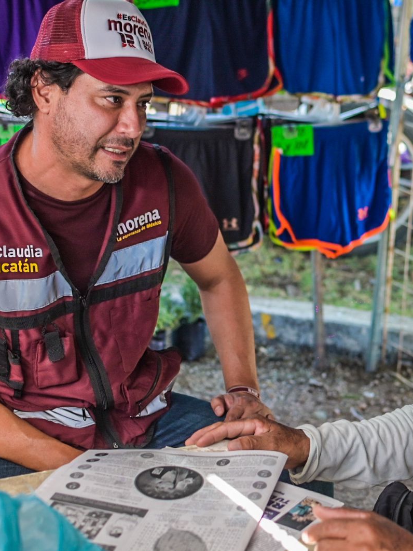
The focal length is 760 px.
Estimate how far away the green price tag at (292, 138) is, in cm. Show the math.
Endpoints: (271, 140), (314, 140)
Actual size ≈ 22.3 cm
Size in the image = 314 - 271 = 43 px
Depth = focal length * actual size / size in the image = 760 * 22.3 / 43 = 394.1 cm
